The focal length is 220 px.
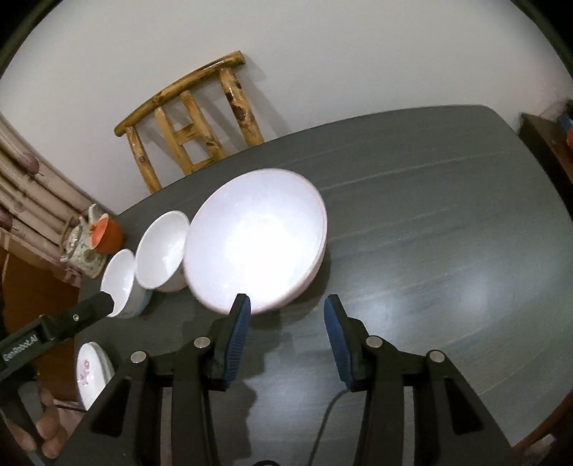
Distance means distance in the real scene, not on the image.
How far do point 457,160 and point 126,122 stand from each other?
71.9 cm

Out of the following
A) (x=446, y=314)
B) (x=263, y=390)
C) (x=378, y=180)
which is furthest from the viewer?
(x=378, y=180)

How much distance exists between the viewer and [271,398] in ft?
0.64

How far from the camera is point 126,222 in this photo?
1.425ft

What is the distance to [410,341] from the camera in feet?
0.58

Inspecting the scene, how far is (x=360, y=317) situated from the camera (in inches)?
8.10

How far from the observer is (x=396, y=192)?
0.25 metres

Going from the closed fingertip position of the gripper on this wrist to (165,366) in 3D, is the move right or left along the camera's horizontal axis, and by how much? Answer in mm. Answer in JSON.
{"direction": "left", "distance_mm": 47}

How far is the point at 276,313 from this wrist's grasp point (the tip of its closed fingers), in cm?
11.5

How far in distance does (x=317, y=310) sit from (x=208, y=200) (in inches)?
6.55

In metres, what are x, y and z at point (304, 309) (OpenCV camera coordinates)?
(0.020, 0.070, 0.229)

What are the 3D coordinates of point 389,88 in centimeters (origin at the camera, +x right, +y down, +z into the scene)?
(24.9, -37.5, 39.2)

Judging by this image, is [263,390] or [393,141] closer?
[263,390]

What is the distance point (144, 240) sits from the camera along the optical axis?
0.28 metres

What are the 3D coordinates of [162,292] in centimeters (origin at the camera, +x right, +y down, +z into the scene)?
(-19.4, 7.7, 30.2)

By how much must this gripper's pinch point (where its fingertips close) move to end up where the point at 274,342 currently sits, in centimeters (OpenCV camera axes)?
(-1.4, 7.1, 9.3)

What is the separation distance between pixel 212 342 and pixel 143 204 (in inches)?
19.35

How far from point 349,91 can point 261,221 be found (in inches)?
16.51

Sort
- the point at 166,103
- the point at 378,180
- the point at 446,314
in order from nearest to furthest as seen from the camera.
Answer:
the point at 446,314, the point at 378,180, the point at 166,103

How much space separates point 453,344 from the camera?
158 millimetres

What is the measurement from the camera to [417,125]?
29.1cm

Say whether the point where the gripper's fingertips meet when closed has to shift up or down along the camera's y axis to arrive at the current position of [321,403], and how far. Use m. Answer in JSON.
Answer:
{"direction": "down", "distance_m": 0.124}

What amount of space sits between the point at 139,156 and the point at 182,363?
592 mm

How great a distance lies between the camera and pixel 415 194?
0.24m

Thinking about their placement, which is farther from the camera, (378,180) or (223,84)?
(223,84)

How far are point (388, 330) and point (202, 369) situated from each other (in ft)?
0.61

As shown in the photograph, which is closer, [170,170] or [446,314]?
[446,314]
